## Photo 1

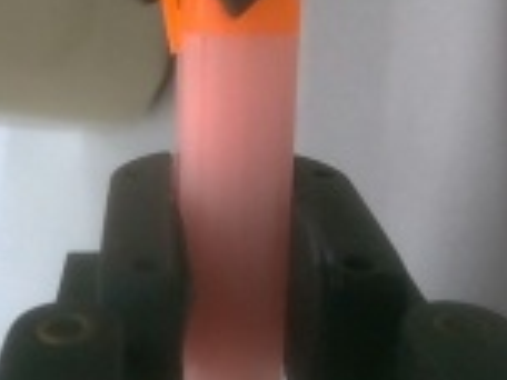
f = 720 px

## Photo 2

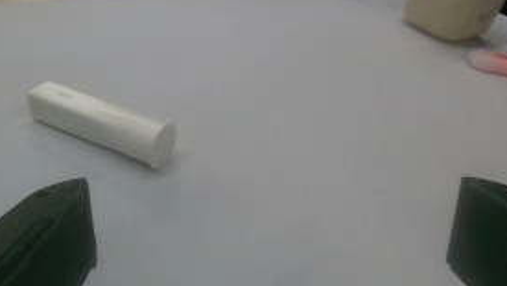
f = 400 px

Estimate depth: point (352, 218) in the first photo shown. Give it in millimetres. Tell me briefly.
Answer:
The camera is 89 mm from point (352, 218) in the first photo shown.
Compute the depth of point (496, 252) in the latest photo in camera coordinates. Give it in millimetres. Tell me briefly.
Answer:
Point (496, 252) in the latest photo sits about 78 mm away.
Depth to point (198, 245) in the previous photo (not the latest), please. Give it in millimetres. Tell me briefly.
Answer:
About 87 mm from the camera.
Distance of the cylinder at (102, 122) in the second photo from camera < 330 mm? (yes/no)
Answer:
Yes.
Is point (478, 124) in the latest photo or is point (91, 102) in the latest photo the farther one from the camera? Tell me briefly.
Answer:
Point (478, 124) in the latest photo is the more distant one.
